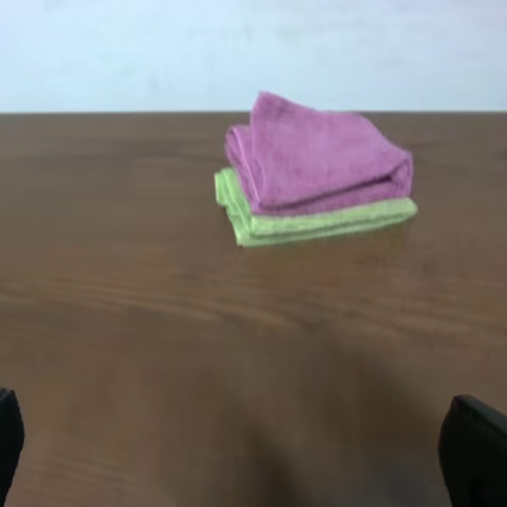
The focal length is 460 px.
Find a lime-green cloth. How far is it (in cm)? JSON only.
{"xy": [259, 231], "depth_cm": 38.6}
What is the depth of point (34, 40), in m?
0.635
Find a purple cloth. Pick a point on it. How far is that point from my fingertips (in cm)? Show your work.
Where the fingertips would meet: at (221, 416), depth ≈ 9.5 cm
Purple cloth: at (316, 161), depth ≈ 38.5 cm
Ahead = object depth − fingertip depth = 38.5 − 9.5 = 29.0 cm
Right of the fingertips ≈ 7.6 cm
Down from the fingertips ≈ -11.2 cm
Total distance = √(ahead² + right² + down²) = √(29.0² + 7.6² + (-11.2)²) = 32.0 cm
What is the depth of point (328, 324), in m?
0.335
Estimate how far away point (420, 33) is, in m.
0.547
